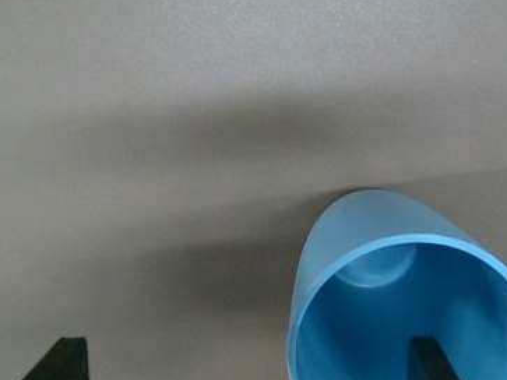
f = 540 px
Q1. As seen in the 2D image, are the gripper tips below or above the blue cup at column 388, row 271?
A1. The gripper tips appear below the blue cup at column 388, row 271 in the 2D image.

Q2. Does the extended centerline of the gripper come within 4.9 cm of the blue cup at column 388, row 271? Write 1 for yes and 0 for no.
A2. 0

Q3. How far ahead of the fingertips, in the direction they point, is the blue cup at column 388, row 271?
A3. Along the gripper's pointing direction, the blue cup at column 388, row 271 lies ahead of the fingertips by 10.9 cm.

